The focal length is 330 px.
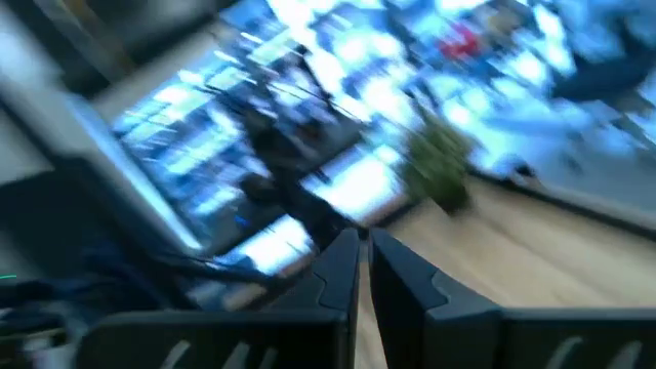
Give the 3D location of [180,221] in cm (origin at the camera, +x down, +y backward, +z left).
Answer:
(39.6, -348.0, 160.8)

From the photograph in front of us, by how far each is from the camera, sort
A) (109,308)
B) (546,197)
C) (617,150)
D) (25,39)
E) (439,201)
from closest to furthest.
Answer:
(546,197)
(439,201)
(109,308)
(617,150)
(25,39)

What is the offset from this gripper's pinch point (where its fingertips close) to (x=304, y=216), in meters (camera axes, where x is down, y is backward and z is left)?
(0.053, -0.620, 0.075)

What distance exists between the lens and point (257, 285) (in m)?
0.87

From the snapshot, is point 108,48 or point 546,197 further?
point 108,48

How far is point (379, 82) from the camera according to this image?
3.40m

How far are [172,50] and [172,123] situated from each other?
689 millimetres

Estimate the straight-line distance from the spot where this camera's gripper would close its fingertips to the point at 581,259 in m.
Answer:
0.49

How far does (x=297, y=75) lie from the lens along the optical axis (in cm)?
304.6

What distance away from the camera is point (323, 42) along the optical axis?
3.30m

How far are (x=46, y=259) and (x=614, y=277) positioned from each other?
249.1 centimetres

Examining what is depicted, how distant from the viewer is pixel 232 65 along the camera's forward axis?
325.9 cm

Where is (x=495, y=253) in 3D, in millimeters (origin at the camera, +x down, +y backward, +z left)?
(116, -552, -267)

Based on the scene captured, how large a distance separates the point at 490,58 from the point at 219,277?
10.685 feet

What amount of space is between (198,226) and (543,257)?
11.538ft

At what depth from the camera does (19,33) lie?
2875 mm

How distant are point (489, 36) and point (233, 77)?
2397 mm

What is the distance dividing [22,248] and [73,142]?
161.3cm

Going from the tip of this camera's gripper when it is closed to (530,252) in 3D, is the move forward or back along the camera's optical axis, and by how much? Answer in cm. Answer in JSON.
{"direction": "forward", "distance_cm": 40.5}

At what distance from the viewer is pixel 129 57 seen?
3.11 meters

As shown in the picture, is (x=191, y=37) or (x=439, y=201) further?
(x=191, y=37)

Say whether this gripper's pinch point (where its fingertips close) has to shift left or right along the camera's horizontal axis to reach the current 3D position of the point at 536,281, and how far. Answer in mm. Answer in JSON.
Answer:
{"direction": "right", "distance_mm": 274}

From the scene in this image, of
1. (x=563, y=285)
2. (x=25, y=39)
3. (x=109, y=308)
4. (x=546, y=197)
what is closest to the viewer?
(x=563, y=285)

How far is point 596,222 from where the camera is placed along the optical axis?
494 millimetres

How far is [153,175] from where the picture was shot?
3384 mm

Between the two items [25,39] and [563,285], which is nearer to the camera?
[563,285]

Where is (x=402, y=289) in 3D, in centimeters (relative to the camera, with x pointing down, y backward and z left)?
(2.2, -7.0, -1.4)
